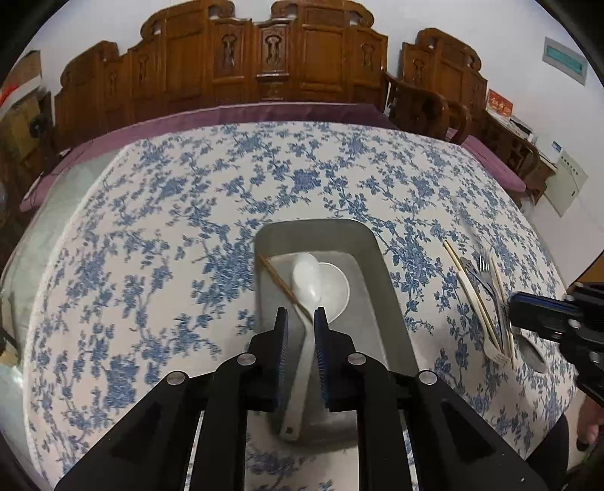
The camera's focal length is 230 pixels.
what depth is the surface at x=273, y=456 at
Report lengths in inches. 5.8
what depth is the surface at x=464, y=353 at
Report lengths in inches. 8.2
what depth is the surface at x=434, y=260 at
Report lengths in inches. 11.3
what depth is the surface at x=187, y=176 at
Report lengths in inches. 14.3
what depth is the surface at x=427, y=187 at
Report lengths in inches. 15.6
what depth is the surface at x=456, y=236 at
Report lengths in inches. 12.7
